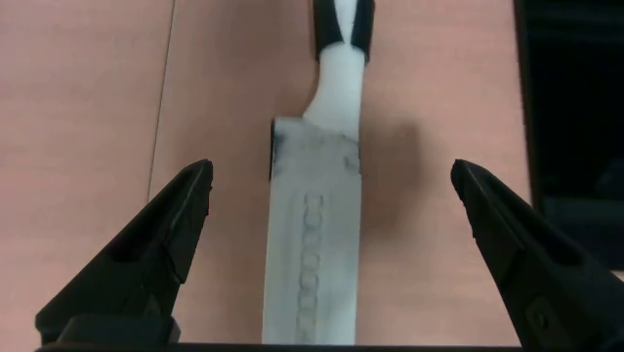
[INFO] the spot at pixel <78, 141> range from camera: 6.1 inches
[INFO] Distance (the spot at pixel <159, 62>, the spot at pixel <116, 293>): 5.3 inches
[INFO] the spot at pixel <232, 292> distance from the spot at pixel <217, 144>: 2.8 inches
